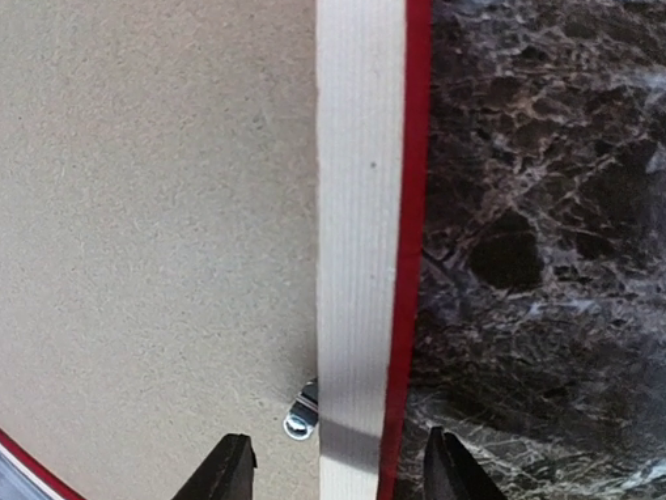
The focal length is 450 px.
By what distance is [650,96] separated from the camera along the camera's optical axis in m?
0.066

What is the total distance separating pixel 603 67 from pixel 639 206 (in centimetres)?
2.8

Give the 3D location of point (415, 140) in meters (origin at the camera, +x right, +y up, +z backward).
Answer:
(0.015, 0.020, -0.079)

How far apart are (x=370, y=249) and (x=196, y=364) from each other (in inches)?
2.93

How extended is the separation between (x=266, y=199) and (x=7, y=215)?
0.126 meters

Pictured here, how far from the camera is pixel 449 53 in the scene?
0.261 ft

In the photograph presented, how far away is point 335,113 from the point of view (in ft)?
0.241

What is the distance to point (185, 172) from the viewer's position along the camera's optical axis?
4.15 inches

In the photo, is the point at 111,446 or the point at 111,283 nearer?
the point at 111,283

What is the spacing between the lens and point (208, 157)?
0.102 m

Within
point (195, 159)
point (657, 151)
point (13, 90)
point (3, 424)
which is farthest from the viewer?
point (3, 424)

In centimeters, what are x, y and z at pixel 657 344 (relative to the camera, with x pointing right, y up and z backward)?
(7.2, -2.2, -8.0)

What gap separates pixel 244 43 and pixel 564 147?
7.0 cm

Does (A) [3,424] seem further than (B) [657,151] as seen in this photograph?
Yes

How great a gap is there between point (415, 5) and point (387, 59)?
0.041 feet

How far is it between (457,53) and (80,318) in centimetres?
14.8

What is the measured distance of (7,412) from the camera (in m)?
0.229

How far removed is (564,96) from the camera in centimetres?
7.4

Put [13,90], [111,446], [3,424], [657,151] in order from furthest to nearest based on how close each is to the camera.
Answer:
[3,424] > [111,446] > [13,90] > [657,151]

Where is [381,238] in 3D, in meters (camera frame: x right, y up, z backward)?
(0.008, 0.002, -0.078)

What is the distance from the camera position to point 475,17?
7.5 centimetres

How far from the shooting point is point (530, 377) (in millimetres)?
95

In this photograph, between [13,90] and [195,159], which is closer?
[195,159]
